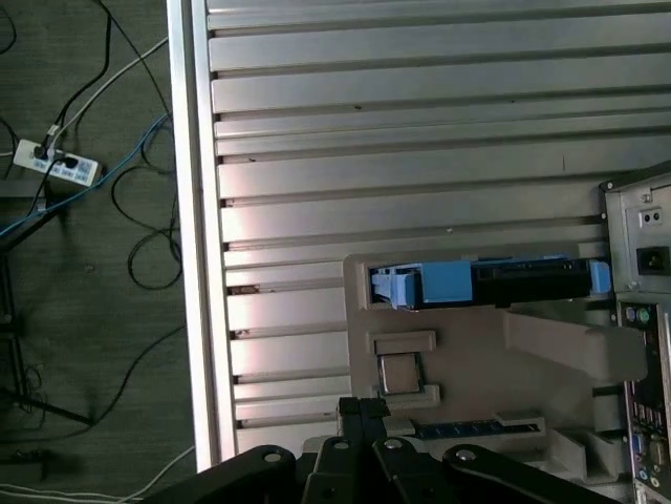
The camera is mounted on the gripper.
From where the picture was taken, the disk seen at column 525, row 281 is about 226 mm away.
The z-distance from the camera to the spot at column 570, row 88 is 393 mm.
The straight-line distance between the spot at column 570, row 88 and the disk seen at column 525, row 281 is 271 mm.
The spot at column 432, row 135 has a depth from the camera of 389 mm.
